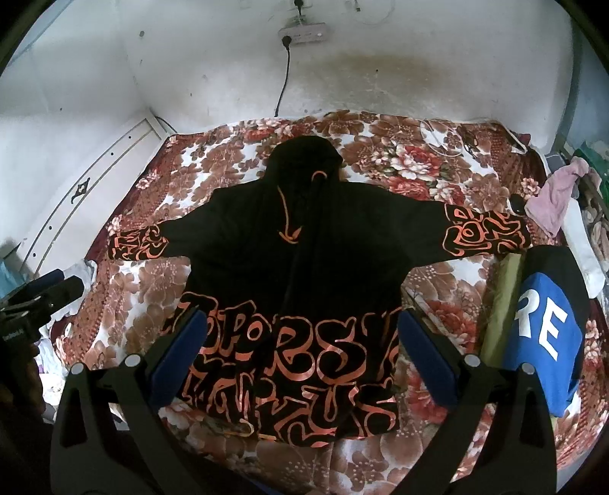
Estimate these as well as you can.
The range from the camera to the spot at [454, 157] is 0.697m.
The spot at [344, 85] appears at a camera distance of 0.767m.
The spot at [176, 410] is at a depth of 0.340m.
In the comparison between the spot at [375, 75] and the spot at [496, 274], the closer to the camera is the spot at [496, 274].
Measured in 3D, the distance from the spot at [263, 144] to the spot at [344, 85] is 0.415m.
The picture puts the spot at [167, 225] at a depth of 0.699m.
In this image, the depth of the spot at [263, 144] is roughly 0.884m.
